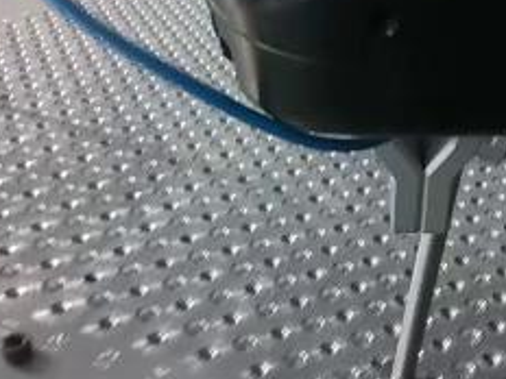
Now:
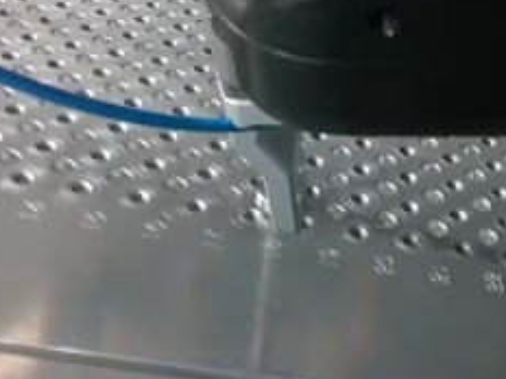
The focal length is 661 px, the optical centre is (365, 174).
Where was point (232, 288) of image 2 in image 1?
out of view
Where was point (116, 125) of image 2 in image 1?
[251, 286]
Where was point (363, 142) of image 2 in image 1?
[495, 326]
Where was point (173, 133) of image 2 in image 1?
[302, 300]
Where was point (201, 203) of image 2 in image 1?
out of view
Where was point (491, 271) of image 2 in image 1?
out of view
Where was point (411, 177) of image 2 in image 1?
out of view
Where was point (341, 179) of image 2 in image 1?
[467, 370]
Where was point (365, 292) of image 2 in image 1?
out of view
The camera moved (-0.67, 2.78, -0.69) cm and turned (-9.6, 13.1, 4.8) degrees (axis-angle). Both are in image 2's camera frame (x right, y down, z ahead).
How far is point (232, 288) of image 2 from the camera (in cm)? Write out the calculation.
Same point in image 1: out of view, so can't triangulate
Depth by eye ≈ 21.2 cm
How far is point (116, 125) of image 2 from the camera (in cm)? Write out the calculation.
Same point in image 1: (251, 286)
Lens distortion: small
With the camera's turn undone = (251, 286) rotated by (9.6, -13.1, -4.8) degrees = (95, 194)
Parallax in y = 194 - 125 = 69 px
Pixels from centre = 194 - 174 = 20 px
Depth = (focal length · move down - pixels from centre · move ahead) / parallax = (661 · 2.78 - 20 · (-0.69)) / 69 = (1837.58 - (-13.8)) / 69 = 1851.38 / 69 = 26.8 cm
